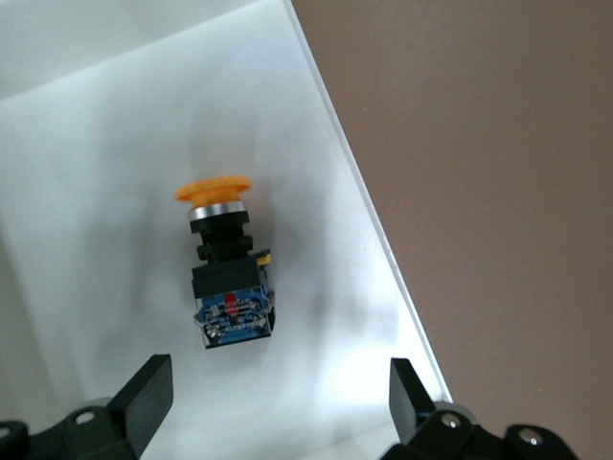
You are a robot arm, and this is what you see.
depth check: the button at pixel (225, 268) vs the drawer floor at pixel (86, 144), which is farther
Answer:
I think the drawer floor.
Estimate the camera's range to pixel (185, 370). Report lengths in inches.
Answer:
Around 8.2 in.
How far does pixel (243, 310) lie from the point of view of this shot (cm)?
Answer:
I'd say 17.7 cm.
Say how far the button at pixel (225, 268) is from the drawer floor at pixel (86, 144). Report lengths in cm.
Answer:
Close to 12.1 cm.
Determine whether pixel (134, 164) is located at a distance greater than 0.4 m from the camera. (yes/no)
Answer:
no
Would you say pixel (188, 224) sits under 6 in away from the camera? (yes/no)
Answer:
no
